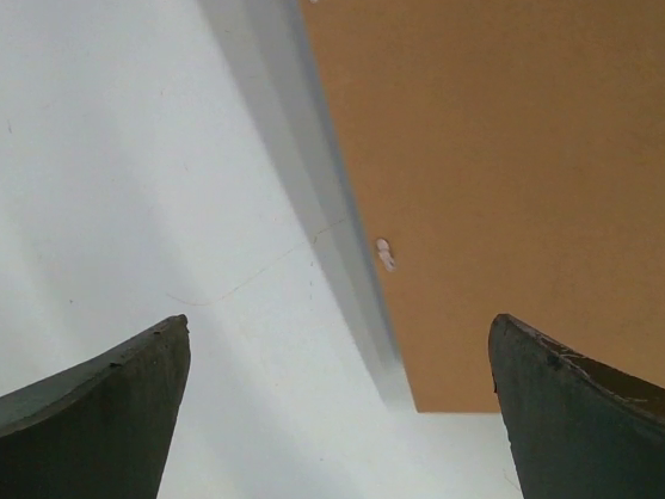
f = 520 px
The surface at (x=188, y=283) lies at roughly 441 mm from the camera.
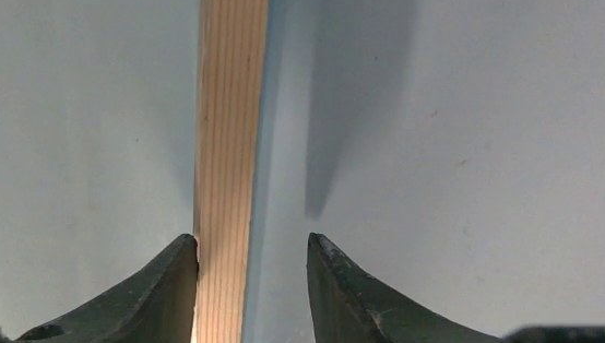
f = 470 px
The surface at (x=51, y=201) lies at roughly 151 mm from the camera.
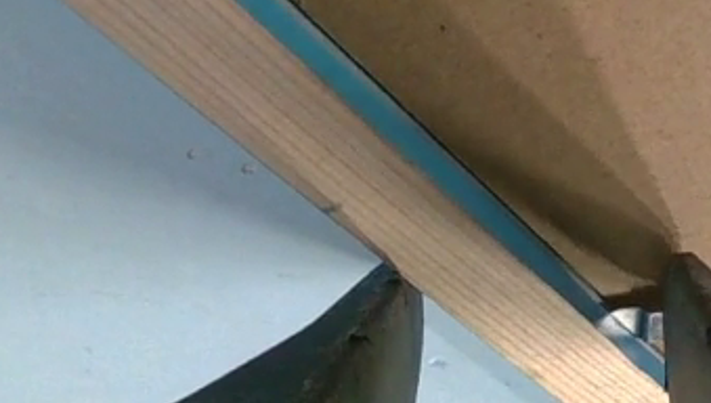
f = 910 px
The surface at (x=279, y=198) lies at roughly 148 mm from the camera.
